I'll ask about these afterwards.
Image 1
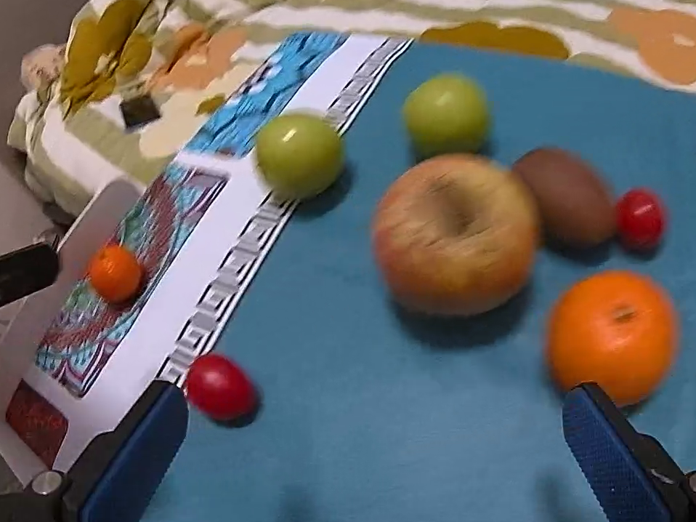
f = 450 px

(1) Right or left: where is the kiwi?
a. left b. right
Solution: b. right
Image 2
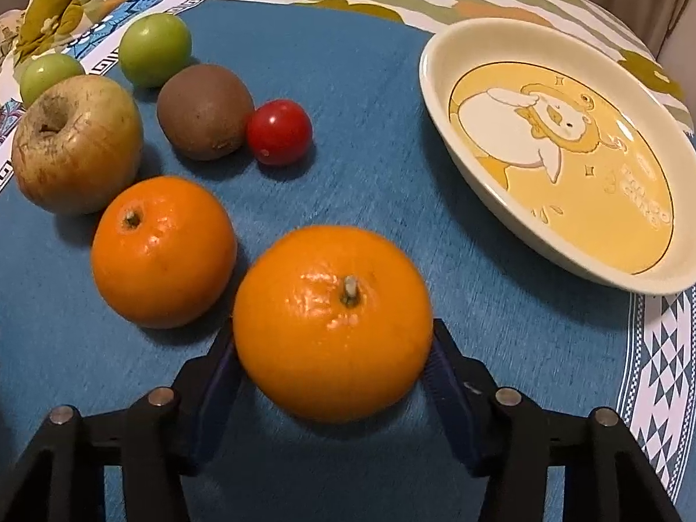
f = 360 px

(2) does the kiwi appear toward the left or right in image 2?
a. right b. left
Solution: b. left
